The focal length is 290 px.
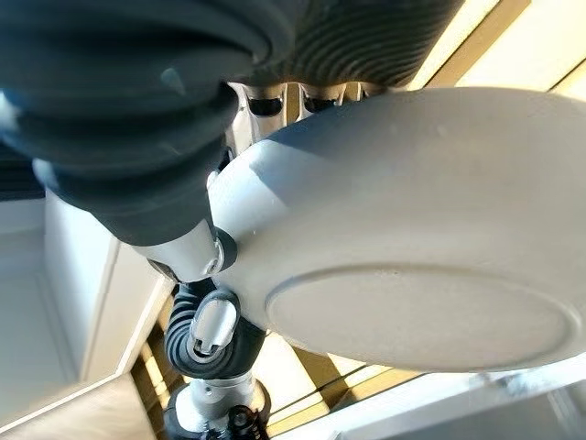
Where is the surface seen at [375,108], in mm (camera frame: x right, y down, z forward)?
(32, -42, 97)

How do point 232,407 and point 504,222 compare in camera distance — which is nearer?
point 504,222

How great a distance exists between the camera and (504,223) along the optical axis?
0.302 feet

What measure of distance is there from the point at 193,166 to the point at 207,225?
0.103 feet

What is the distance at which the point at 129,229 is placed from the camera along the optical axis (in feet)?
0.28

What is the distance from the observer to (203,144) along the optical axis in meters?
0.07

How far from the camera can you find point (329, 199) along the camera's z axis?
106 millimetres

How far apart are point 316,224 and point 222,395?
10.78 inches

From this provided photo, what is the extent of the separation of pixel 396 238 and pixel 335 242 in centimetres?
2.2

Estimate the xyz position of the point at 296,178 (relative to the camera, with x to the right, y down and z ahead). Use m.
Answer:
(0.006, -0.021, 0.109)

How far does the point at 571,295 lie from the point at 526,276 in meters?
0.02

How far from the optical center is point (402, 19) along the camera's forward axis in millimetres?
66

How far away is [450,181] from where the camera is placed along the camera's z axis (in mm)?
92

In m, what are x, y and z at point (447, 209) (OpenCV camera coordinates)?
(0.054, -0.008, 0.094)

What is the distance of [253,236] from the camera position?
127 mm

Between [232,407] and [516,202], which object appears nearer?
[516,202]

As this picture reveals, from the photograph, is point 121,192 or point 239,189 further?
point 239,189

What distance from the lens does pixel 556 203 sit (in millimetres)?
87

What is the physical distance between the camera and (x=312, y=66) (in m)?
0.08

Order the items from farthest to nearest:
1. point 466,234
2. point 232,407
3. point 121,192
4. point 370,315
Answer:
point 232,407 → point 370,315 → point 466,234 → point 121,192

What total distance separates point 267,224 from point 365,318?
0.08 meters

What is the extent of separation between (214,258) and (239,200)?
2.7cm

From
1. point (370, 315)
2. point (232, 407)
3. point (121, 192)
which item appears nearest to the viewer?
point (121, 192)
